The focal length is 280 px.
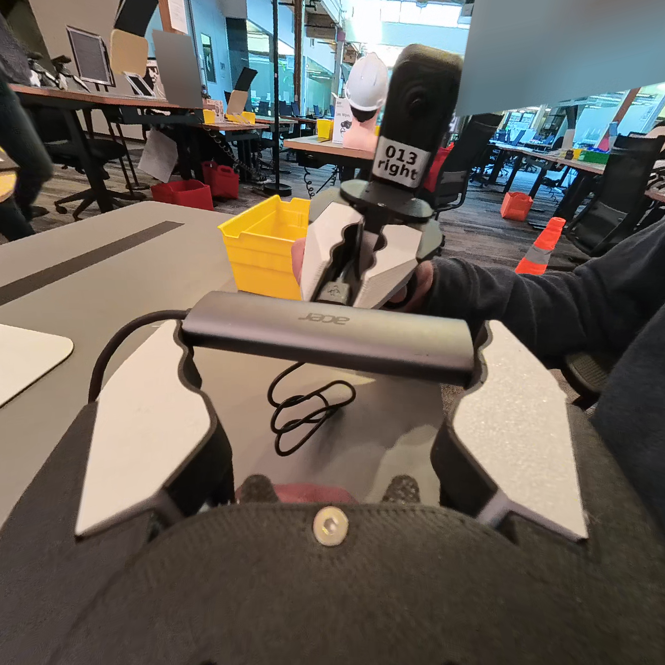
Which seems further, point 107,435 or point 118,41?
point 118,41

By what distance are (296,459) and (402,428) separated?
0.109 meters

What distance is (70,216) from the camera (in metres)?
2.400

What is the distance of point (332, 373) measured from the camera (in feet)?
1.078

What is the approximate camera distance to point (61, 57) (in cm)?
164.6

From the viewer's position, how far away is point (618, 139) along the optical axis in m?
1.753

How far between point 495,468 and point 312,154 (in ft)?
6.194

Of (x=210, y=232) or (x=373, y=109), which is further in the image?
(x=373, y=109)

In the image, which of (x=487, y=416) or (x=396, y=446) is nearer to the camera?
(x=487, y=416)

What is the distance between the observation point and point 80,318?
1.185 feet

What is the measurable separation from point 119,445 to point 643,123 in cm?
806.1

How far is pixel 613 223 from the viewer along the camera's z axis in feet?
5.879

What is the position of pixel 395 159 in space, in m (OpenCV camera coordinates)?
(0.048, -0.132, 0.213)

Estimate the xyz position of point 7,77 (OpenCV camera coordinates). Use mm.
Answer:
(-1827, -1435, 1568)

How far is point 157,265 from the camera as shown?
0.489 meters

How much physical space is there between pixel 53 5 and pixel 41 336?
26.880 feet

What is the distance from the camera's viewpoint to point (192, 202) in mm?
2483

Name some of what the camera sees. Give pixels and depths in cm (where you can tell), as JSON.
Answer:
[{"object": "hub", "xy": [327, 331], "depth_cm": 10.5}, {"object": "yellow bin", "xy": [262, 248], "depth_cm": 38.5}, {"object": "coiled black cable", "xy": [306, 410]}]
